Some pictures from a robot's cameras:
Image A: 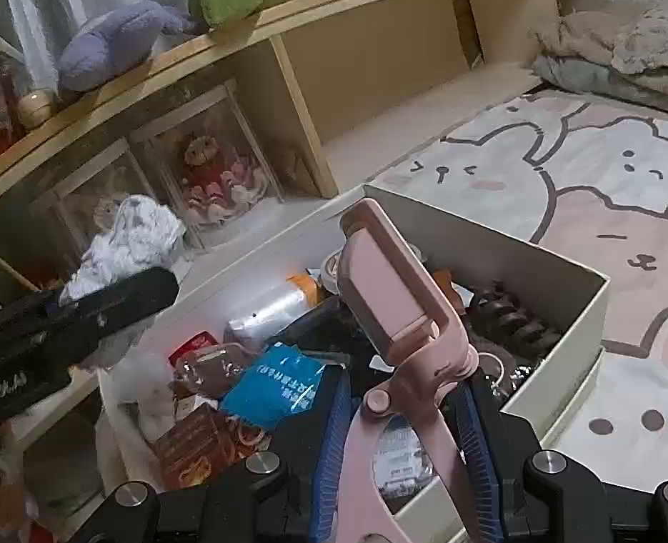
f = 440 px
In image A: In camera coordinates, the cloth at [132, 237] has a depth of 18.0 centimeters.
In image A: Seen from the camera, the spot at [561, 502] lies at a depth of 5.9 centimeters.
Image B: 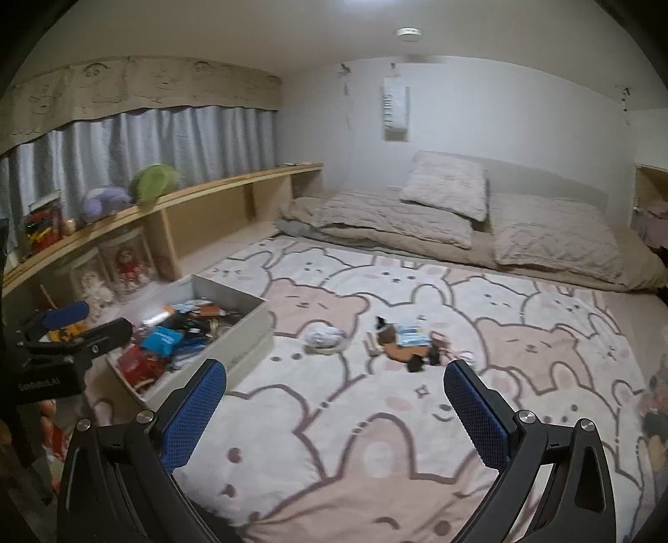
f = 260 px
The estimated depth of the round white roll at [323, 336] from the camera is 52.3 centimeters.
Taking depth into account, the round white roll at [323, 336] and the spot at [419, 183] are 83.9 centimeters apart.
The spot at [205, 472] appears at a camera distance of 27.2 centimeters.
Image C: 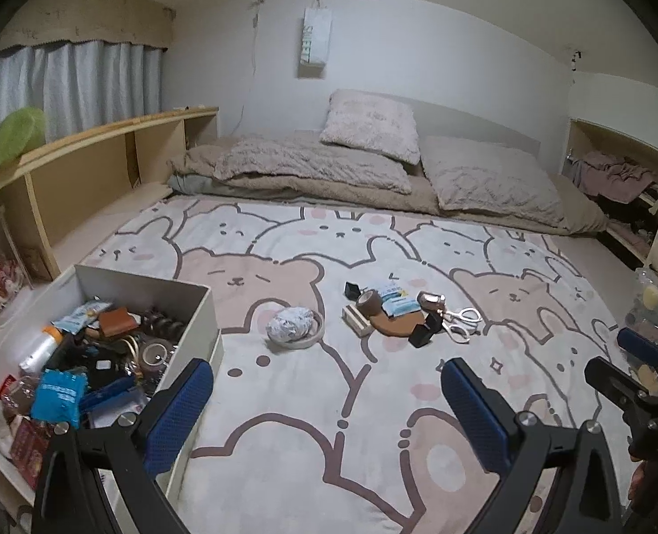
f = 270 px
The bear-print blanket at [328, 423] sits 28.2 centimeters from the camera.
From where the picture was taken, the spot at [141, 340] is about 24.0 centimeters away.
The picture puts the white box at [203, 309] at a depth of 27.6 centimeters.
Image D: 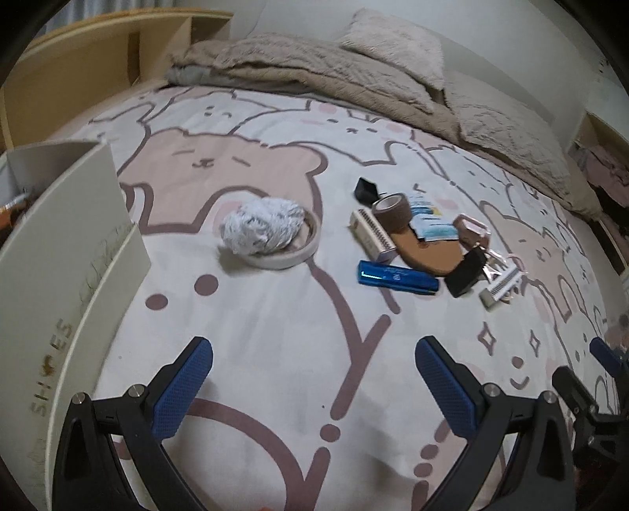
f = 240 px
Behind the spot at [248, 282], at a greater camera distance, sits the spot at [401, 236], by 5.3 centimeters.
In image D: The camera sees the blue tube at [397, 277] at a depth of 20.6 centimeters.
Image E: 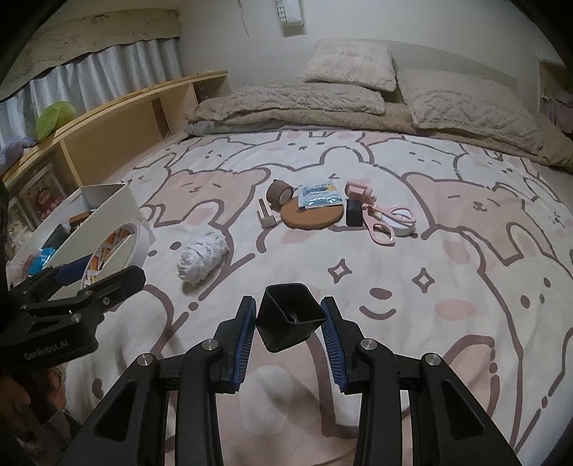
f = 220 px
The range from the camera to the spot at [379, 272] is 23.1 centimeters.
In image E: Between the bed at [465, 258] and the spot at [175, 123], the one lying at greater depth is the spot at [175, 123].
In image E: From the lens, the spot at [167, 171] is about 58.5 centimeters away.
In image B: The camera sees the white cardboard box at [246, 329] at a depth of 44.3 centimeters.
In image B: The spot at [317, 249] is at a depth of 101.2 centimeters.
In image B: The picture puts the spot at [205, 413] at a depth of 8.4 centimeters.
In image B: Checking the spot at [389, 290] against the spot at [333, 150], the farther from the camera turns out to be the spot at [333, 150].
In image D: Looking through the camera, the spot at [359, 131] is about 42.8 centimeters away.
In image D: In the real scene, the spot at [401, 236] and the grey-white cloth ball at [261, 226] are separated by 14.8 centimeters, point to point.
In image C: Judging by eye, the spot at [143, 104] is 87.3 centimeters from the camera.
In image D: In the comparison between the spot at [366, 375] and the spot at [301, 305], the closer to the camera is the spot at [366, 375].
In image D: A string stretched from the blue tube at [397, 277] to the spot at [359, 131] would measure 36.4 centimeters.
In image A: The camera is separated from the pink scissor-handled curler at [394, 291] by 10.2 centimeters.
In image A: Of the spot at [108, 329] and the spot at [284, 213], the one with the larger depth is the spot at [284, 213].
